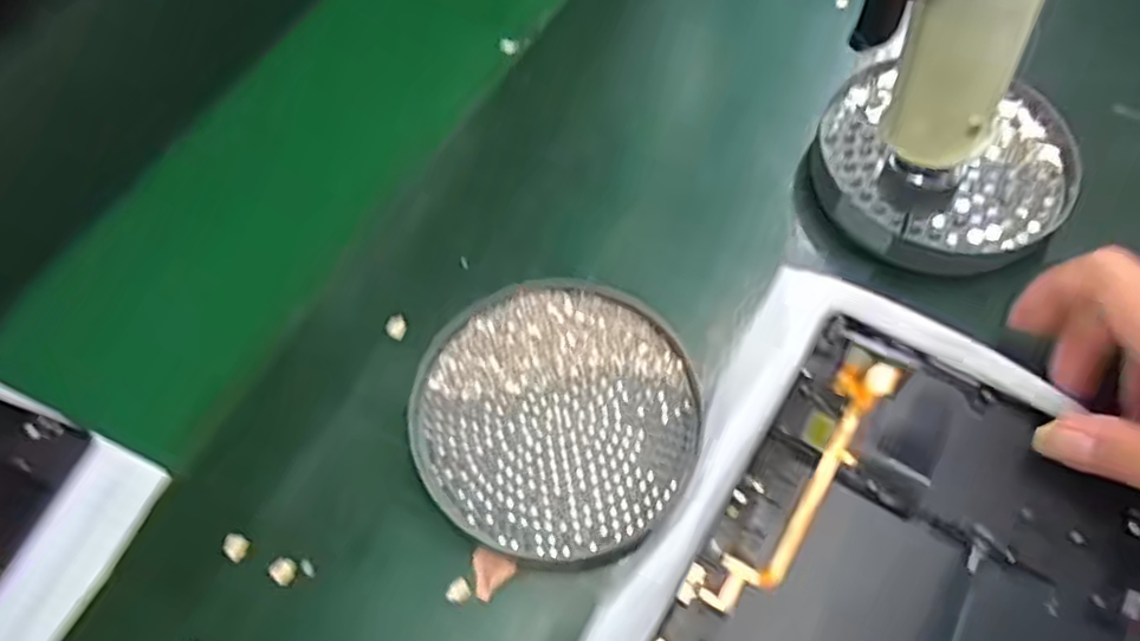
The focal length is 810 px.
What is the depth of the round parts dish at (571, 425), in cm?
32.7
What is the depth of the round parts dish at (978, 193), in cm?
38.4
